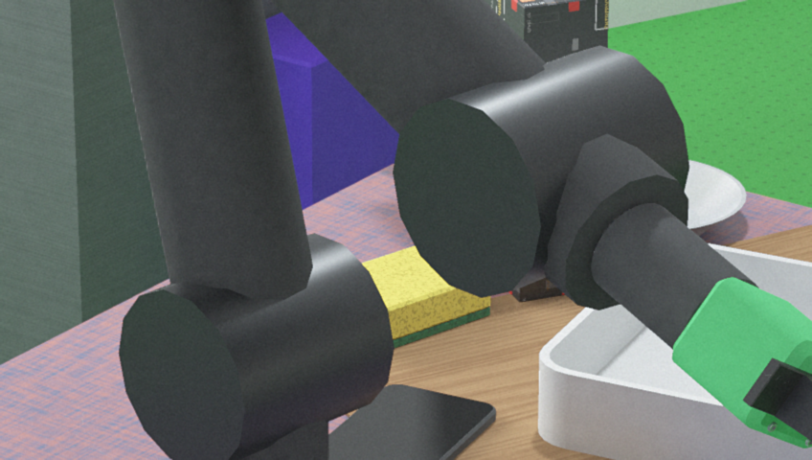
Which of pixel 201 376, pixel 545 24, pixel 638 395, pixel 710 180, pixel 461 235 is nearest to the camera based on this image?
pixel 461 235

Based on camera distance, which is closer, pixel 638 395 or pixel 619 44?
pixel 638 395

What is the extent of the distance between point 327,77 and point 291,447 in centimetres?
207.1

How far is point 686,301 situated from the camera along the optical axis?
159.7 cm

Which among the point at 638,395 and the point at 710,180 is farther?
the point at 710,180

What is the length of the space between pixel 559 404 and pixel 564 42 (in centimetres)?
27.0

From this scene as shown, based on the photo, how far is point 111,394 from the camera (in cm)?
211.3

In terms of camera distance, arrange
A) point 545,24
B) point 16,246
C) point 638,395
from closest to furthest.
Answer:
point 638,395, point 545,24, point 16,246

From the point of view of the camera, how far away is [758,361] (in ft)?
5.10

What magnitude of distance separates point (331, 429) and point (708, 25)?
3.54 meters

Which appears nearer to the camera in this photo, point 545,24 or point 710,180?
point 545,24

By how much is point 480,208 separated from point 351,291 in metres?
0.18

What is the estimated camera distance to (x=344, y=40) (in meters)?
1.70

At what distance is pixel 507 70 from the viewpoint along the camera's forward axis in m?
1.68

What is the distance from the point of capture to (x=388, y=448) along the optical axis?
202.1 centimetres

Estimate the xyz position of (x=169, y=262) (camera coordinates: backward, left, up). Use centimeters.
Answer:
(-180.9, 12.6, -1.7)

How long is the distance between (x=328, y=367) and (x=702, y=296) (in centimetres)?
28.3

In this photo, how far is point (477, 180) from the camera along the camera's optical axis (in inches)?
65.15

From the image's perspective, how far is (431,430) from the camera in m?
2.04

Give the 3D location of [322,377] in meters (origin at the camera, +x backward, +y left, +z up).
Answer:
(-1.804, 0.045, -0.078)

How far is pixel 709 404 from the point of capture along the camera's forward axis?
1984 mm

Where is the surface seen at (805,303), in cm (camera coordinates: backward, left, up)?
(-218.1, -25.8, -4.7)

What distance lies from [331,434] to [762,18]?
3.62 m
